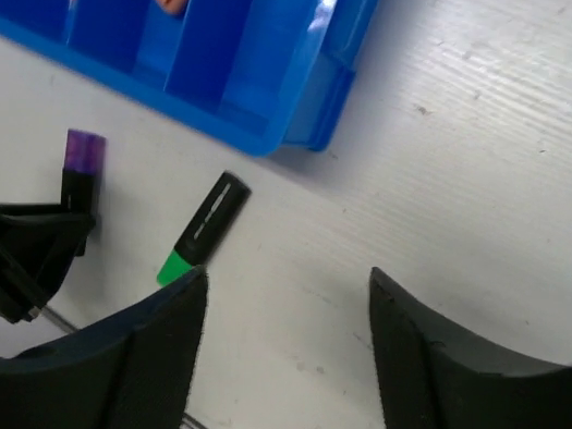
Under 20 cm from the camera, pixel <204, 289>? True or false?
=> true
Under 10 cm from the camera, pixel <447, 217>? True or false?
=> false
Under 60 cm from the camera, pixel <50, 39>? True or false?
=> true
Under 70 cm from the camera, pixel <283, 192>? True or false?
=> true
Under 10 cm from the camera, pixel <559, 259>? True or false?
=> false
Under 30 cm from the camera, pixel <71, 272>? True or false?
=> false
